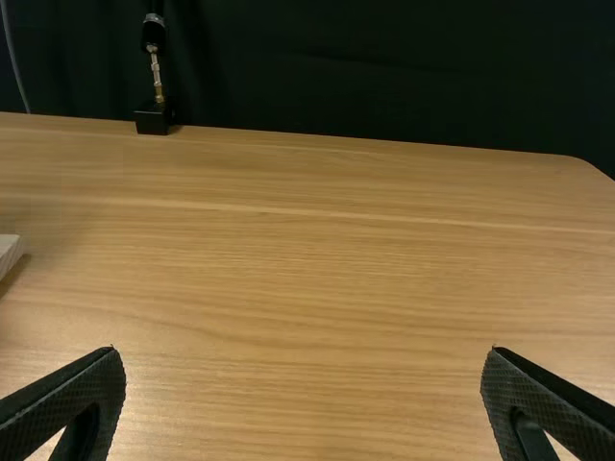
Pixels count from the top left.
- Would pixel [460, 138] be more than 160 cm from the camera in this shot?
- nope
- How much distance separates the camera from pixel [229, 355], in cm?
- about 26.4 cm
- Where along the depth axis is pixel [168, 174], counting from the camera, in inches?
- about 18.4 in
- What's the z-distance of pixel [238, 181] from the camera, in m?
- about 0.464 m
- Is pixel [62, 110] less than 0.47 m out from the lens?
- nope
